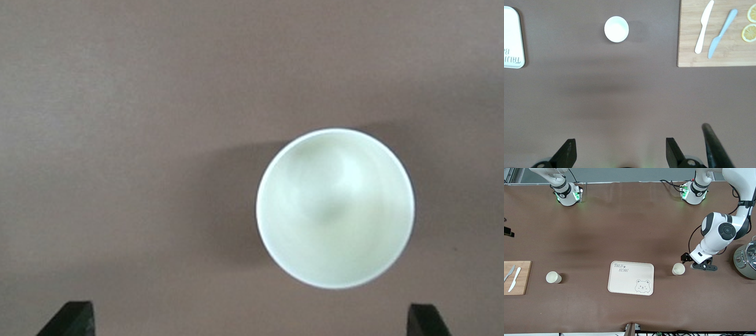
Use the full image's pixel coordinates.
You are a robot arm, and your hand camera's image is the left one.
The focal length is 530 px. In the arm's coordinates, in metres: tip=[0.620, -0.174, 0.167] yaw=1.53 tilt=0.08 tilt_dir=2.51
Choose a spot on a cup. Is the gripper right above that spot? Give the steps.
Cup: at (334, 209)
Where the gripper would land: (256, 222)
Error right in the image: about 0.050 m
Error up in the image: about 0.008 m
Image right, in the arm's axes = (cos(yaw), sin(yaw)) = (cos(1.53), sin(1.53)) = (0.041, 0.999)
Image up, in the arm's axes = (-sin(yaw), cos(yaw)) = (-0.999, 0.041)
Move = error right * image right + error up * image up = 0.050 * (0.041, 0.999) + 0.008 * (-0.999, 0.041) = (-0.006, 0.050) m
Goal = tip + move = (0.620, -0.174) + (-0.006, 0.050) = (0.614, -0.124) m
Length of the move = sqrt((-0.006)^2 + 0.050^2) = 0.050 m
Lined up (within 0.02 m)? 0.050 >= 0.02, so no
